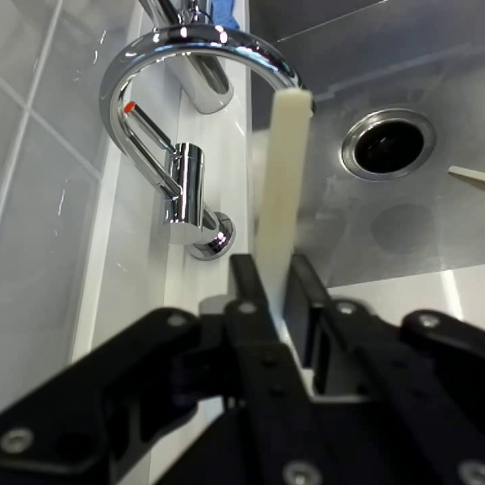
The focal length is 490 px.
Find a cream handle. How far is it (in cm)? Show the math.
Location: (283, 182)
Edges: (261, 197), (299, 203)
Size in the image = √((299 - 261)² + (203 - 197)²) = 38 px
Real size ≈ 1.2 cm
Depth = focal length × real size / size in the image = 490 × 1.2 / 38 = 15.5 cm
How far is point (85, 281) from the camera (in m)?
0.420
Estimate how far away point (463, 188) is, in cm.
58.6
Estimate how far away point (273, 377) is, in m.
0.093
